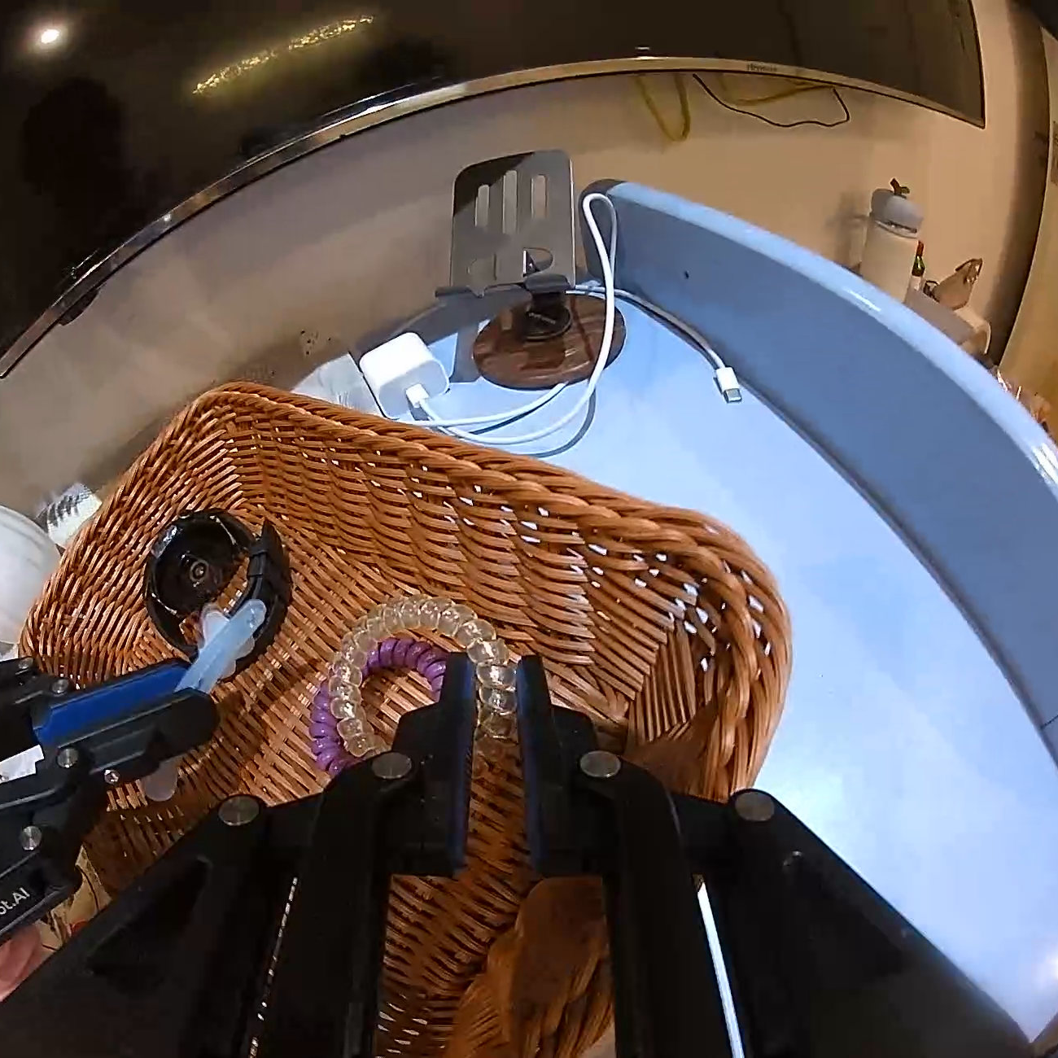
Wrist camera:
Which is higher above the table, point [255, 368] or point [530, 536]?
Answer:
Point [530, 536].
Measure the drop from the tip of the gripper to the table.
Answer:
1.9 inches.
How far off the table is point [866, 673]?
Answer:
0.0 inches.
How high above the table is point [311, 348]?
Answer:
1.1 inches.
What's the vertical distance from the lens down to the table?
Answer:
6.8 inches.
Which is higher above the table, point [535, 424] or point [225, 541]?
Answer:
Point [225, 541].
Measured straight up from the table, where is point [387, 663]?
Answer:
1.0 inches.
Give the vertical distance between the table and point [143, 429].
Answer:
1.3 inches.
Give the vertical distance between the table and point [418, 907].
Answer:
0.7 inches.
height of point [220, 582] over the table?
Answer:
1.2 inches.
